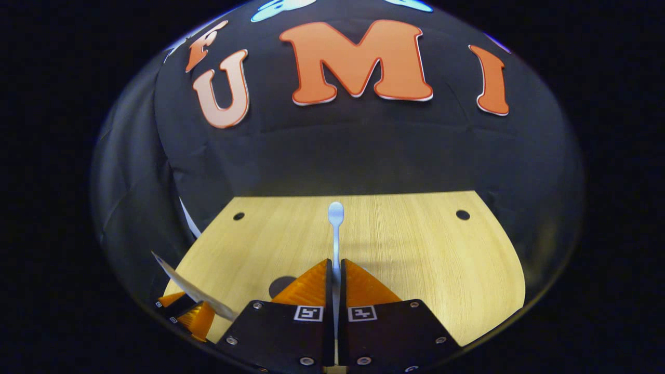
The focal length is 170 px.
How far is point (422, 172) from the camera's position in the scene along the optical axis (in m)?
0.494

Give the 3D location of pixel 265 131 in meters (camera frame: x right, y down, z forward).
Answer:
(-0.211, -0.213, 0.455)

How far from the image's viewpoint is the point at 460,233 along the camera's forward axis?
1.217ft

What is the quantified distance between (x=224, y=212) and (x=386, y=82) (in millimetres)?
811

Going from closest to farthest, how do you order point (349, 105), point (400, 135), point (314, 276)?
point (314, 276) < point (349, 105) < point (400, 135)

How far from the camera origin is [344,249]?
416 millimetres

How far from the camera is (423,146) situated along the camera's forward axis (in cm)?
42.4

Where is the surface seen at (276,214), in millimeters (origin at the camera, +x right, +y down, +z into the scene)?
(-211, 98, 585)

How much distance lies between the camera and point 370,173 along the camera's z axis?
533 millimetres

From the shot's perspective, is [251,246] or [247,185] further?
[247,185]

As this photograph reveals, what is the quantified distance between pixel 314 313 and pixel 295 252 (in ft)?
1.284

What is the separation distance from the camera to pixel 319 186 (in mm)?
609

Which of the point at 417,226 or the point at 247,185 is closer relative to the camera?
the point at 417,226

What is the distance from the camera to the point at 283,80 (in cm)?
32.9

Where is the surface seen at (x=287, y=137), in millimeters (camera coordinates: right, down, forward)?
(-142, -187, 468)

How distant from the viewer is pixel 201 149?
1.589ft

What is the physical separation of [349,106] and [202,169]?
613 mm

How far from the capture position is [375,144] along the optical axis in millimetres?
450

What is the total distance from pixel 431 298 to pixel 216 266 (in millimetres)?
589

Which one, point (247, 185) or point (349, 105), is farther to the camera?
point (247, 185)

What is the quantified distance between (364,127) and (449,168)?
0.329 metres

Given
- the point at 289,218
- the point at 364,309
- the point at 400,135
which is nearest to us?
the point at 364,309

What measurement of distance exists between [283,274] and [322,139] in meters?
0.430
